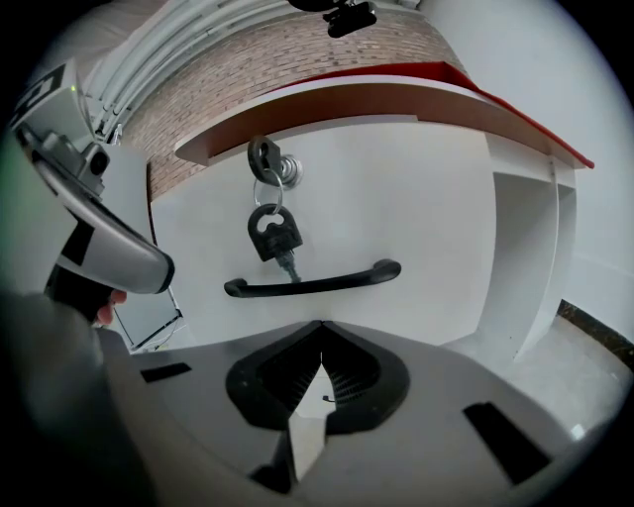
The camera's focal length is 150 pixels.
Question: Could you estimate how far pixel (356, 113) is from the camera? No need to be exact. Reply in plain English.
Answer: 151 mm, roughly.

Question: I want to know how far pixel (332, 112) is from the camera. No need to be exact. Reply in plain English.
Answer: It's about 148 mm away.

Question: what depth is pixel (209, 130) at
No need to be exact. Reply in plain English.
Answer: I'd estimate 129 mm.

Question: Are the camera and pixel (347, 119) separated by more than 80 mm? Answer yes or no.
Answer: yes

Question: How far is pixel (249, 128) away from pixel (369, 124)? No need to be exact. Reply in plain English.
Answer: roughly 159 mm

